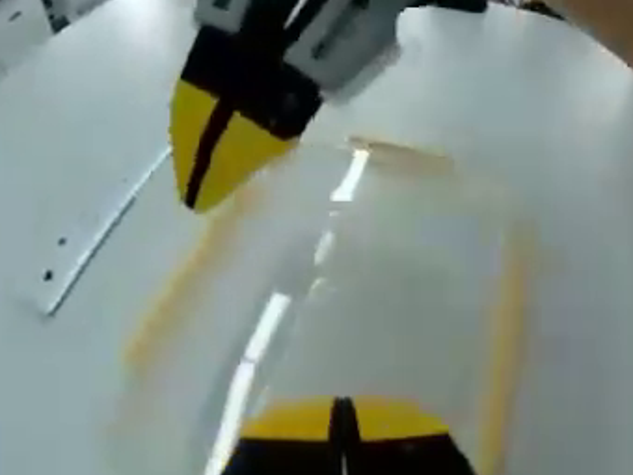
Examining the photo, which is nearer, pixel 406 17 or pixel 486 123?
pixel 486 123

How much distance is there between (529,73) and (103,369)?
516mm

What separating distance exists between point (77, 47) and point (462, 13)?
68.8 cm

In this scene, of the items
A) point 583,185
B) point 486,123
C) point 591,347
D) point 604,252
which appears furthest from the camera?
point 486,123

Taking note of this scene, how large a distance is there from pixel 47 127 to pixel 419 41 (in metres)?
0.49

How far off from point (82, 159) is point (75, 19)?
2231 mm

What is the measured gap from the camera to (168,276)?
0.25 meters

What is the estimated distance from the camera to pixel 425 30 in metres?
0.47

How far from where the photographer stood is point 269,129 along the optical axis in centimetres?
12.9

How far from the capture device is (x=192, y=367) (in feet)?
0.70

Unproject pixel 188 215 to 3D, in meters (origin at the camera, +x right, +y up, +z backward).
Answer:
(-0.097, 0.016, -0.287)

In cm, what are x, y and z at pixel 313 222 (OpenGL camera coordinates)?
(-0.2, 1.0, -27.5)

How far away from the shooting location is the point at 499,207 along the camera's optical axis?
27.0 centimetres

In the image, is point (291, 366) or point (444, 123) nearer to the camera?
point (291, 366)

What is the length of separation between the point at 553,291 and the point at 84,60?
2.303 ft

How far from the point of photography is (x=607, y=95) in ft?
1.20

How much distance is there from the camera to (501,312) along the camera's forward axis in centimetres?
21.9

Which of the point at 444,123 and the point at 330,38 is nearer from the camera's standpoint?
the point at 330,38

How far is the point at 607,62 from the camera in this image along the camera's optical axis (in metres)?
0.43

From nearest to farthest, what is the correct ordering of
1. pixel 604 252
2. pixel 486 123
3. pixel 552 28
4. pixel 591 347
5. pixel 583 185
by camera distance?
1. pixel 591 347
2. pixel 604 252
3. pixel 583 185
4. pixel 486 123
5. pixel 552 28

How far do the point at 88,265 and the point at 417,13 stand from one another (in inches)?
21.62

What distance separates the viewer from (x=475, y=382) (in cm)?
19.5

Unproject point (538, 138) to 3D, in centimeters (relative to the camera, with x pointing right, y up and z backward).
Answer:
(20.7, 9.1, -31.7)
